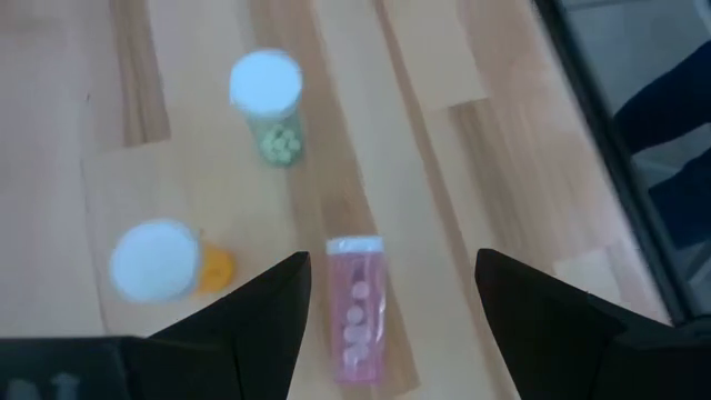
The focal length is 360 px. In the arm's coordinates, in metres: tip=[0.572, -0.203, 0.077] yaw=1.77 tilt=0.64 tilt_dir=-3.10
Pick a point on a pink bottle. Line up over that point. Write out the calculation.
Pink bottle: pixel (357, 257)
Going straight down, the gripper lands at: (364, 282)
Gap right in the picture ≈ -0.005 m
Gap up in the picture ≈ 0.010 m
Picture right, in the arm's axes = (cos(yaw), sin(yaw)) = (cos(1.77), sin(1.77)) = (-0.198, 0.980)
Picture up, in the arm's axes = (-sin(yaw), cos(yaw)) = (-0.980, -0.198)
Move = gap right × picture right + gap up × picture up = -0.005 × (-0.198, 0.980) + 0.010 × (-0.980, -0.198) = (-0.009, -0.007) m
Goal = tip + move = (0.572, -0.203) + (-0.009, -0.007) = (0.563, -0.210) m
Distance to move = √((-0.009)² + (-0.007)²) = 0.011 m
Lined up before moving (within 0.02 m)? 0.011 < 0.02, so yes
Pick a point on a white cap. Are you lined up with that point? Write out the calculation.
White cap: pixel (157, 259)
Going straight down, the gripper lands at: (364, 282)
Gap right in the picture ≈ -0.074 m
Gap up in the picture ≈ 0.004 m
Picture right, in the arm's axes = (cos(yaw), sin(yaw)) = (cos(1.77), sin(1.77)) = (-0.198, 0.980)
Picture up, in the arm's axes = (-sin(yaw), cos(yaw)) = (-0.980, -0.198)
Move = gap right × picture right + gap up × picture up = -0.074 × (-0.198, 0.980) + 0.004 × (-0.980, -0.198) = (0.011, -0.073) m
Goal = tip + move = (0.572, -0.203) + (0.011, -0.073) = (0.583, -0.276) m
Distance to move = √(0.011² + (-0.073)²) = 0.074 m
Lined up (within 0.02 m)? 0.074 ≥ 0.02, so no
